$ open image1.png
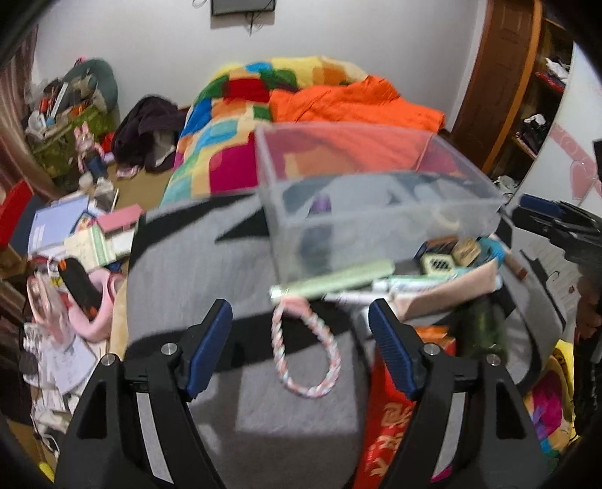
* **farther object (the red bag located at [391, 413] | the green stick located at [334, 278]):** The green stick
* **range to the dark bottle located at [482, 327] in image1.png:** 12.1 centimetres
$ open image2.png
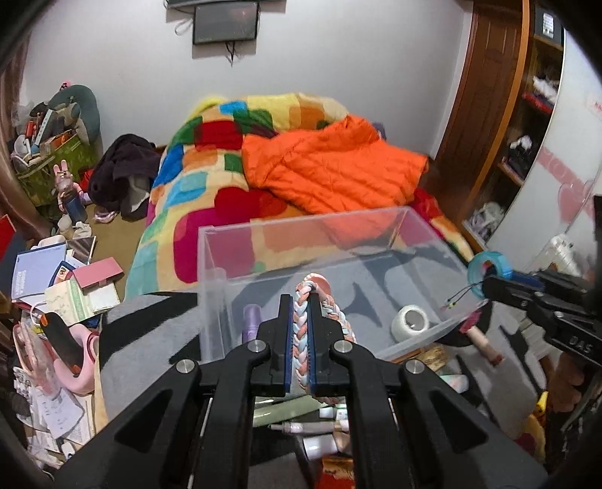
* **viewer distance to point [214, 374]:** 6.6 centimetres
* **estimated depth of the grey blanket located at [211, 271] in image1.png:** 18.4 centimetres
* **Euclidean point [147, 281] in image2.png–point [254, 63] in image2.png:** 150.0 centimetres
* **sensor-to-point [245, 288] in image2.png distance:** 25.6 centimetres
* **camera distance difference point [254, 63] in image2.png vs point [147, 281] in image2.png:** 82.0 centimetres
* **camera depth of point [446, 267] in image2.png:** 22.7 centimetres
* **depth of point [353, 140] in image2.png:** 60.4 centimetres
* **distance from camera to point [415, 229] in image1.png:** 17.3 centimetres
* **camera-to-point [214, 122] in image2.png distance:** 64.7 centimetres
